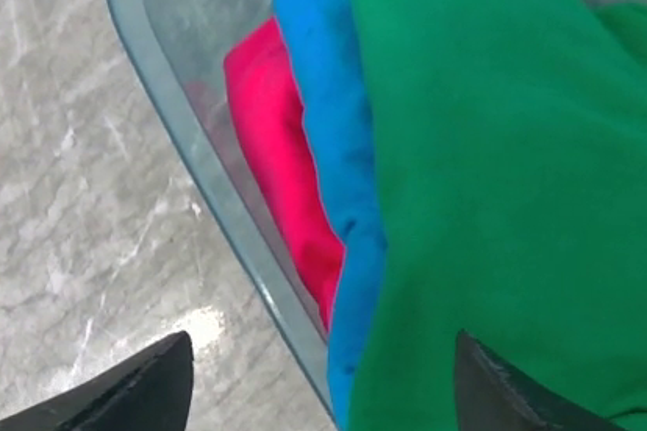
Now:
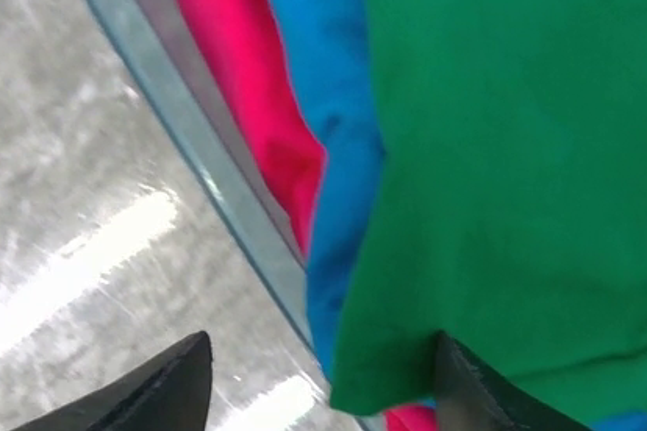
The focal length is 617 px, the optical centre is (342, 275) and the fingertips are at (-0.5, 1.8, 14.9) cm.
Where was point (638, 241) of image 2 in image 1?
[594, 321]
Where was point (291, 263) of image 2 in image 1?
[322, 350]
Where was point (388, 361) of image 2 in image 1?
[394, 407]
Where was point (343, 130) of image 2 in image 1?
[357, 230]
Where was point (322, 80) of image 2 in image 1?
[343, 194]
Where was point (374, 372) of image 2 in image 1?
[382, 414]
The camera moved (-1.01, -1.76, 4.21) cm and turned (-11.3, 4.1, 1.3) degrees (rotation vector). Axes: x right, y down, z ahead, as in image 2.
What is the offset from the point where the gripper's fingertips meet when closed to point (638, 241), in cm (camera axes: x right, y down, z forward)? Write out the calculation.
Same point in image 1: (594, 321)
Lens distortion: small
With the camera's turn undone = (594, 321) rotated by (11.3, -4.1, -1.3) degrees = (545, 194)
Parallax in x = 545 − 638 = -93 px
Pixels from centre = 545 − 342 = 203 px
Depth = (focal length × move right − pixels from centre × move ahead) / parallax = (617 × (-1.01) − 203 × 4.21) / (-93) = (-623.17 − 854.63) / (-93) = -1477.8 / (-93) = 15.9 cm
Right of the camera = (x − centre x) × depth / focal length = (638 − 342) × 15.9 / 617 = 7.6 cm
Down from the camera = (y − centre y) × depth / focal length = (241 − 275) × 15.9 / 617 = -0.9 cm
Offset = (right, down, depth) − fingertips = (7.6, -0.9, 15.9) − (-0.5, 1.8, 14.9) = (8.1, -2.7, 1.0) cm
Between the fingers? no
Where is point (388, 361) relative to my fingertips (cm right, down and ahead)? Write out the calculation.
Same point in image 1: (394, 407)
Lens distortion: small
With the camera's turn undone = (394, 407) rotated by (11.3, -4.1, -1.3) degrees = (350, 282)
Parallax in y = 282 − 361 = -79 px
Pixels from centre = 282 − 275 = 7 px
Depth = (focal length × move down − pixels from centre × move ahead) / parallax = (617 × (-1.76) − 7 × 4.21) / (-79) = (-1085.92 − 29.47) / (-79) = -1115.39 / (-79) = 14.1 cm
Right of the camera = (x − centre x) × depth / focal length = (388 − 342) × 14.1 / 617 = 1.1 cm
Down from the camera = (y − centre y) × depth / focal length = (361 − 275) × 14.1 / 617 = 2.0 cm
Offset = (right, down, depth) − fingertips = (1.1, 2.0, 14.1) − (-0.5, 1.8, 14.9) = (1.6, 0.2, -0.8) cm
Between the fingers? yes
